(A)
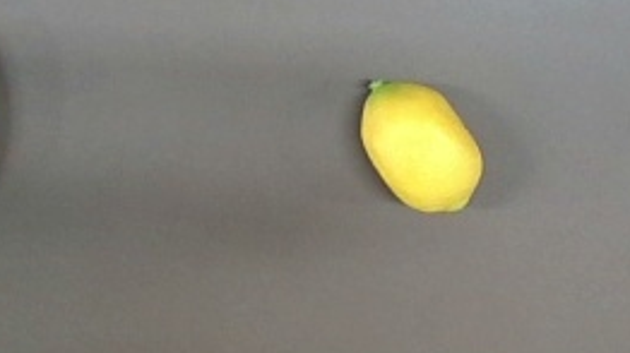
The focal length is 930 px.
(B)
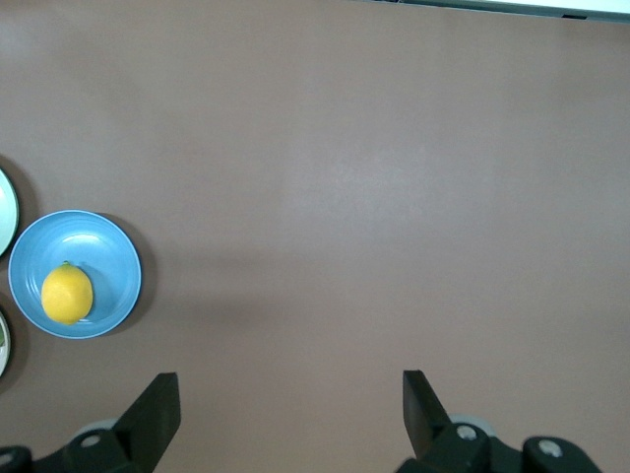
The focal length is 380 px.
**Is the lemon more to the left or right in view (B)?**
left

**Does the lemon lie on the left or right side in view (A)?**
right

